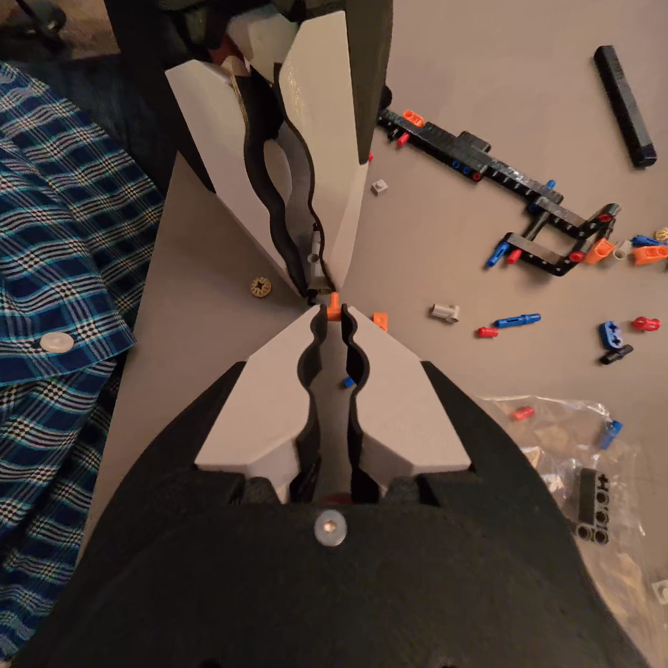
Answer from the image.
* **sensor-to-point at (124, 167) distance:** 206 mm
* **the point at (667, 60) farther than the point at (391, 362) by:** 111 mm
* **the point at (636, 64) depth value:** 205 mm
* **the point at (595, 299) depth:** 164 mm
